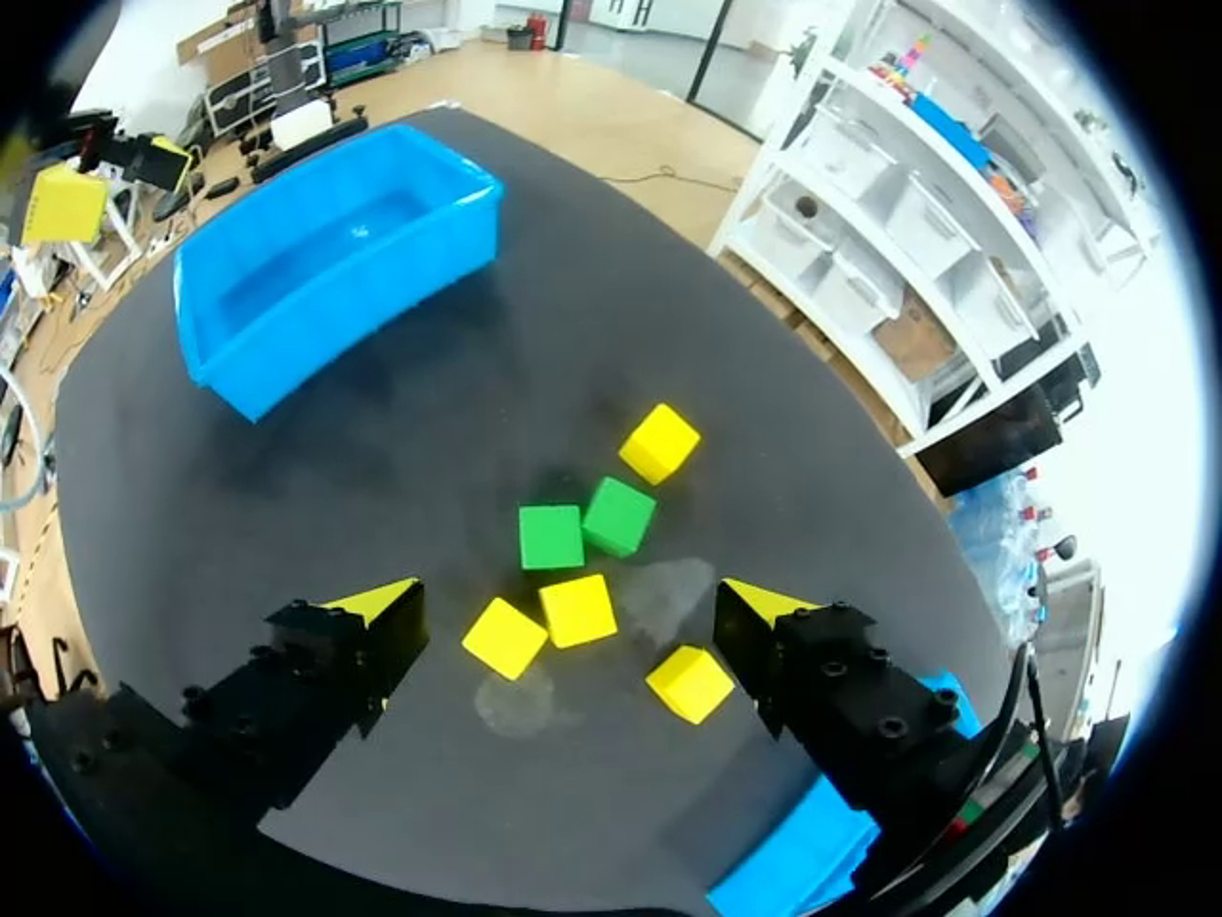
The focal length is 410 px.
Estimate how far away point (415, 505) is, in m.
0.211
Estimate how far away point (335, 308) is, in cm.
19.7
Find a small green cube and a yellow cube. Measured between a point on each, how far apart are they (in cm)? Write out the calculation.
Small green cube: pixel (617, 516), depth ≈ 20.1 cm
Yellow cube: pixel (663, 440), depth ≈ 22.1 cm
Offset across the image ≈ 4.7 cm
Depth offset = 22.1 - 20.1 = 2.0 cm
Total distance = sqrt(offset across the image^2 + depth offset^2) = sqrt(4.7^2 + 2.0^2) = 5.1 cm
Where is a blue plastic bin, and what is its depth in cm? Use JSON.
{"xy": [379, 220], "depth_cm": 28.2}
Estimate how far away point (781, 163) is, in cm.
94.4
